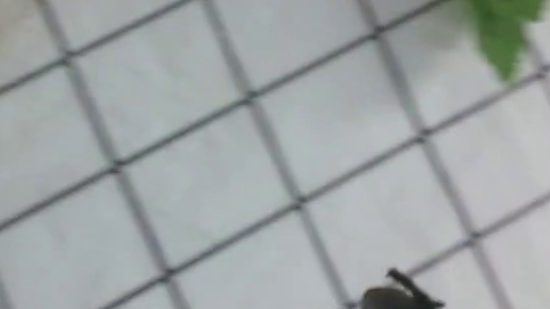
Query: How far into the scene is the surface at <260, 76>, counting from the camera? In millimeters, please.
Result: 308
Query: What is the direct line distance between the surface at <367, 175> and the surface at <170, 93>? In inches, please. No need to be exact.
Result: 3
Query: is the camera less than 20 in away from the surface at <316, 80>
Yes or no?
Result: yes
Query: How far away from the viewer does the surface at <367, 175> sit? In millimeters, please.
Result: 316
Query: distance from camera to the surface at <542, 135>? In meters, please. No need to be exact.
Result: 0.34
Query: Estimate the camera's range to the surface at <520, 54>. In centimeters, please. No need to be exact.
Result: 33
